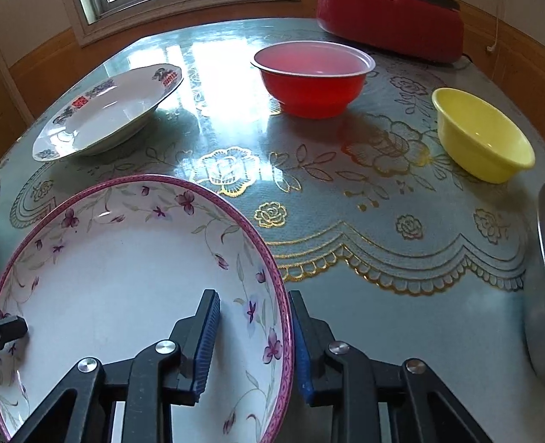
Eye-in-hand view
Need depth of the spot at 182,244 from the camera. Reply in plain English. The spot at 182,244 lies at roughly 14.8 cm from the camera.
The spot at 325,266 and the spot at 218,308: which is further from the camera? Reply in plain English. As for the spot at 325,266 and the spot at 218,308, the farther away is the spot at 325,266.
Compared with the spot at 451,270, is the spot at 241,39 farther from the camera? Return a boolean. true
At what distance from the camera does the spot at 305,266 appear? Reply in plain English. The z-distance from the camera to the spot at 305,266 is 14.7 cm.
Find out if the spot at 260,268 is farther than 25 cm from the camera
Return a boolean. false
